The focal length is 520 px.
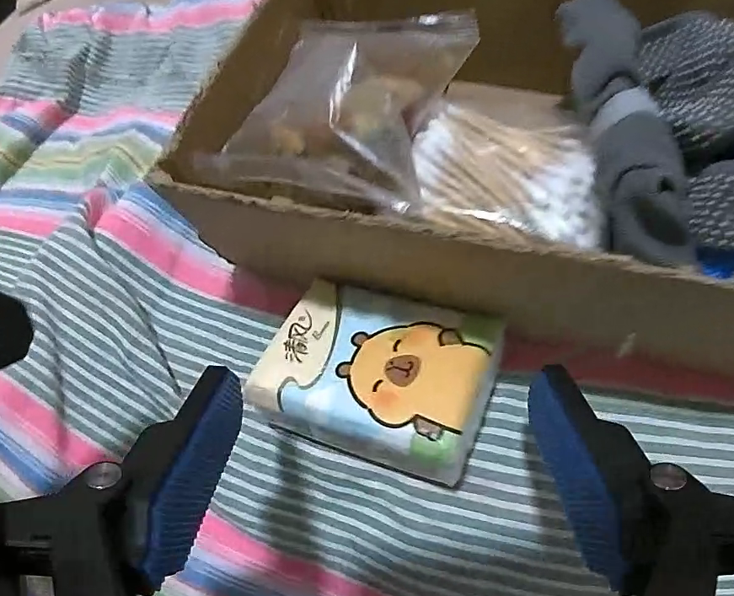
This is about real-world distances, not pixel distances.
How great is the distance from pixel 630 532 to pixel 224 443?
83mm

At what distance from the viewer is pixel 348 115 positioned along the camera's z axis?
13.9 cm

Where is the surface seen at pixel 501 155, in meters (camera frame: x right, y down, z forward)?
(0.042, -0.044, 0.155)

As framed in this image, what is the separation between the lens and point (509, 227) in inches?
5.72

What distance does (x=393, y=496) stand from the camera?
0.485 feet

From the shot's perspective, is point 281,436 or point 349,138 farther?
point 281,436

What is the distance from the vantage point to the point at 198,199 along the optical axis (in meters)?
0.14

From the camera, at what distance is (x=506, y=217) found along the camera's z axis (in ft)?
0.48

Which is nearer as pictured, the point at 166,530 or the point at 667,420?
the point at 166,530

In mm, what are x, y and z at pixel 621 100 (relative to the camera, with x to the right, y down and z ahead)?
(73, -55, 128)

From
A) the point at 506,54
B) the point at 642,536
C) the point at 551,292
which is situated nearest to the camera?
the point at 642,536

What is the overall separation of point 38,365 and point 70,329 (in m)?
0.02

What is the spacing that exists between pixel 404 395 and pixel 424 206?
0.06 metres

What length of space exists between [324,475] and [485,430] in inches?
2.01

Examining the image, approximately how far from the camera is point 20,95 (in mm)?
282

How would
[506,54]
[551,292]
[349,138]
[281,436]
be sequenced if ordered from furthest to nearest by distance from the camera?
[506,54] → [281,436] → [349,138] → [551,292]

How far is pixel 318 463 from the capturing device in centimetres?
15.7

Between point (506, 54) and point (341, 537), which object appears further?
point (506, 54)

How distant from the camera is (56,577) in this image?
0.06m

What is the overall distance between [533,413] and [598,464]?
0.129ft

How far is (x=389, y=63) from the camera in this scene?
0.16 m

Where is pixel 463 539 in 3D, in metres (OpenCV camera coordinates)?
(0.027, 0.072, 0.140)

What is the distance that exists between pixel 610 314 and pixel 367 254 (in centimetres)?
6.3
